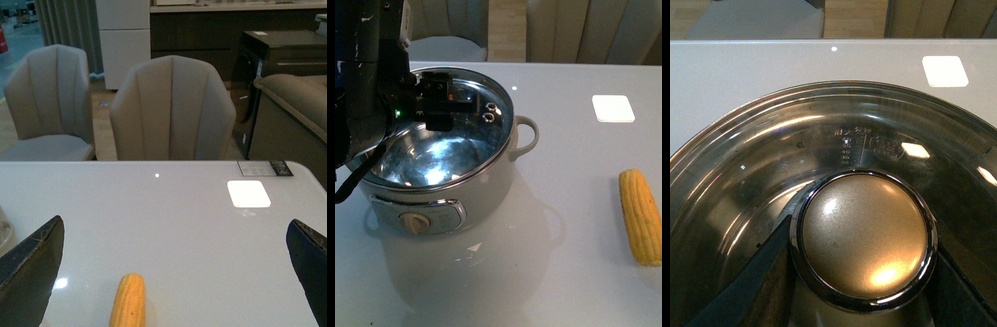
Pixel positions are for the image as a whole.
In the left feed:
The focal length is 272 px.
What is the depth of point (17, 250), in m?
0.08
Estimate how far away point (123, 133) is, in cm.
103.4
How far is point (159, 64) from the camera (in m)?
1.00
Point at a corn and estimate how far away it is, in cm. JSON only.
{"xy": [129, 299], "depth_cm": 37.4}
